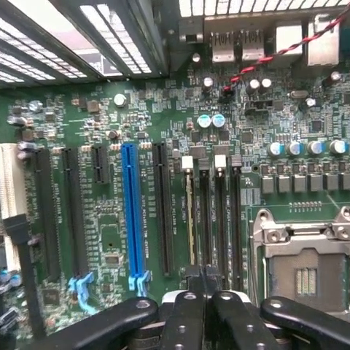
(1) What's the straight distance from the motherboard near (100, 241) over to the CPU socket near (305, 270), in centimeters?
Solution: about 14.3 centimeters
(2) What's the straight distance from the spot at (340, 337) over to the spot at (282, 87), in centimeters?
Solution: about 15.1 centimeters
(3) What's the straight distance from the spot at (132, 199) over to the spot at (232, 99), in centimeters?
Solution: about 9.4 centimeters
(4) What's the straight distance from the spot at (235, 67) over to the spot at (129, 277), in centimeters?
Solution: about 15.6 centimeters
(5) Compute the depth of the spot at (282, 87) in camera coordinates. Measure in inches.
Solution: about 7.3 inches
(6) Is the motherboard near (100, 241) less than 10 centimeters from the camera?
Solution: nope
